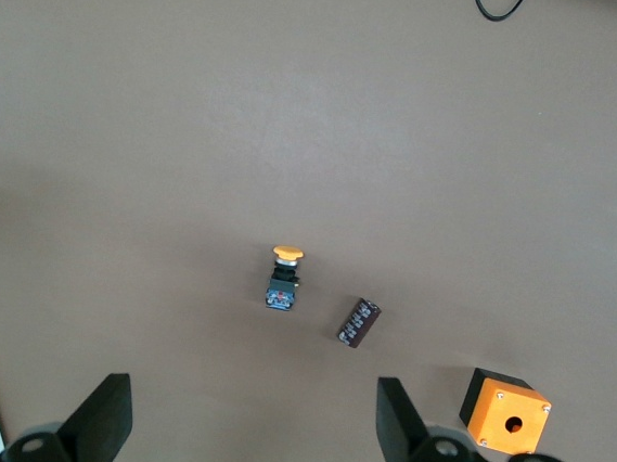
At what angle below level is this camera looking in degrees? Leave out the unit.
83
